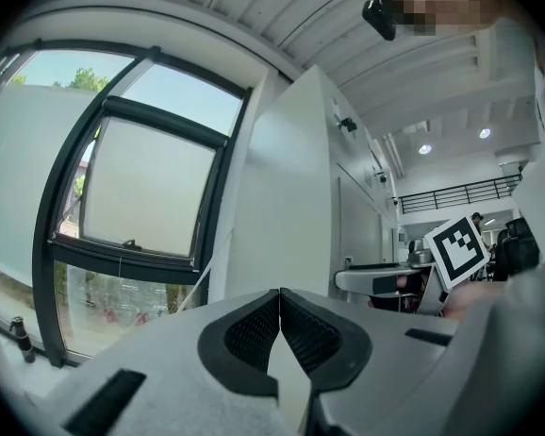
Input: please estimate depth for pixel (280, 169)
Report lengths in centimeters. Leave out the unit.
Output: 35.8
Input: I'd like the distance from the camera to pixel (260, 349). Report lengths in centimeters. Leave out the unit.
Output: 7.4
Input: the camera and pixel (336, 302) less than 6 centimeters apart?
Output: no
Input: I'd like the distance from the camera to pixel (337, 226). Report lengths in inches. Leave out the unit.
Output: 8.6
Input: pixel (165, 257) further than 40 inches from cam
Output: no
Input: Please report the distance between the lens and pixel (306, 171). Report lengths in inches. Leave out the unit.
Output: 10.9
